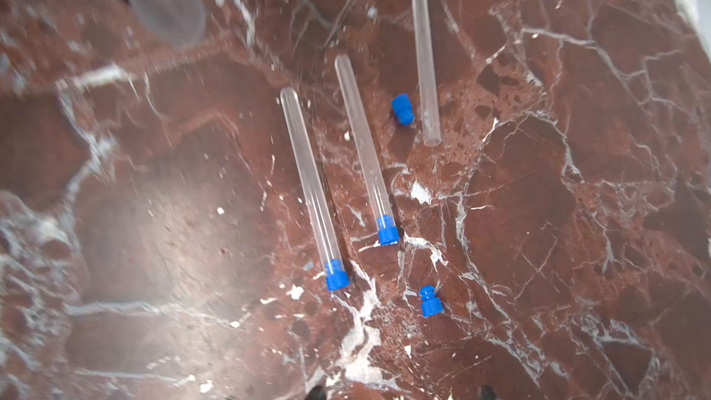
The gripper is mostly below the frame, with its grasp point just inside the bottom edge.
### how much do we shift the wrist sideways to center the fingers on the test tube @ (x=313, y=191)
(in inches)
2.7 inches left.

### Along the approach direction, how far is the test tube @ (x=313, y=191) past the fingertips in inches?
6.3 inches.

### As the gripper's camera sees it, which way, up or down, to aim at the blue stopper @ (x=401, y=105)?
Up.

